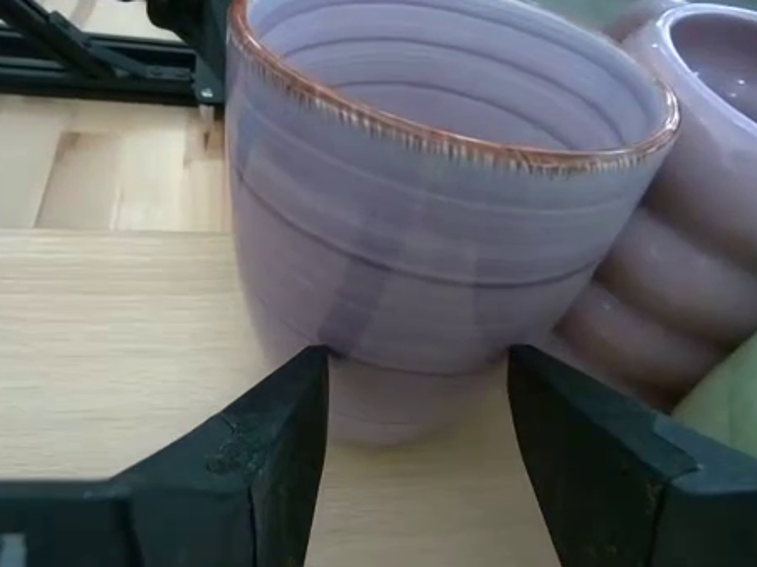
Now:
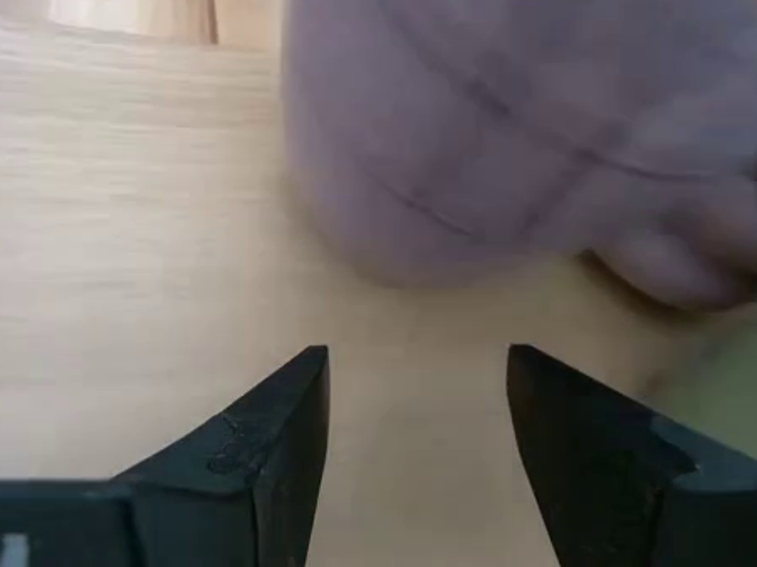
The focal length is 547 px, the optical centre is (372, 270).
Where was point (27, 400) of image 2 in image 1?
hidden
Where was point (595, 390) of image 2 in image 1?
on the gripper
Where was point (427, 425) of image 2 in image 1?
[370, 534]
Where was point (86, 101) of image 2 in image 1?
[105, 283]
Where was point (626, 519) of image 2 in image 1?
on the gripper
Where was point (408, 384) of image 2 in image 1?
[353, 497]
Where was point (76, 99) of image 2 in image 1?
[98, 283]
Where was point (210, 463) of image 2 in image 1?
on the gripper
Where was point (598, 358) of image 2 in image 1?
hidden
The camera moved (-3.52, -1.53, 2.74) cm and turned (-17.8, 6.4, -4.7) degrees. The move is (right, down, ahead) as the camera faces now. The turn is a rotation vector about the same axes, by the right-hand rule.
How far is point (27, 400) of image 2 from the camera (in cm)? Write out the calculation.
Same point in image 1: hidden, so can't triangulate
Depth by eye ≈ 10.5 cm
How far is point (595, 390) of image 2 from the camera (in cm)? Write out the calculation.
Same point in image 1: it moves with the camera, so can't triangulate
Depth by eye ≈ 8.3 cm
